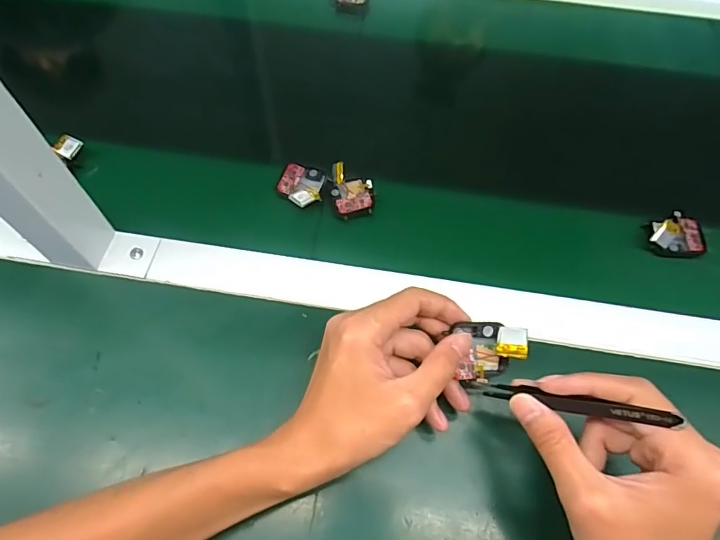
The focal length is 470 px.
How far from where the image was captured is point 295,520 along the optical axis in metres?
0.306

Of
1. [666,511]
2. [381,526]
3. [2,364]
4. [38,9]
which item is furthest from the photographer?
[38,9]

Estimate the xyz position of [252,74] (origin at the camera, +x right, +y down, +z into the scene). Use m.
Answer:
(-0.173, -0.314, 0.756)

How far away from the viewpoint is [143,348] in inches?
14.04

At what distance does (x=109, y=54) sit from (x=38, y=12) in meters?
0.184

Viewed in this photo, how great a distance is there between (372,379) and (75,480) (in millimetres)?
216

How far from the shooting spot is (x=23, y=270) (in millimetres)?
378

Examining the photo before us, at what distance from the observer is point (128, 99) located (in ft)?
4.614

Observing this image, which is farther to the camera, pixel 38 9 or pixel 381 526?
pixel 38 9

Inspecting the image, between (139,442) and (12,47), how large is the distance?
4.464ft

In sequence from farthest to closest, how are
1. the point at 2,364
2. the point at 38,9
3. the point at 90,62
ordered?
the point at 90,62 → the point at 38,9 → the point at 2,364

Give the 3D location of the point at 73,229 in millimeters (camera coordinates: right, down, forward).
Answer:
(-212, -30, 344)

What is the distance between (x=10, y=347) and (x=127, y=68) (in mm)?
1247

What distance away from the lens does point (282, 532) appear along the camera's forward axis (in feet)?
0.993

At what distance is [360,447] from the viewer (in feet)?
0.895

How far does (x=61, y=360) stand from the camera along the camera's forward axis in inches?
13.60

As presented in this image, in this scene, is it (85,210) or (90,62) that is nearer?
(85,210)

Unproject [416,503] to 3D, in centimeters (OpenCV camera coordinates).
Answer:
(3.7, 15.4, 31.3)

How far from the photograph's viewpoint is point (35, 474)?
31.3 centimetres

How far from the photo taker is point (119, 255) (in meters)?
0.385

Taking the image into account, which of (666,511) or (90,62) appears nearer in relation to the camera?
(666,511)

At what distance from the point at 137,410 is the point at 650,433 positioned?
323 mm

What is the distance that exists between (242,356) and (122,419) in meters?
0.093
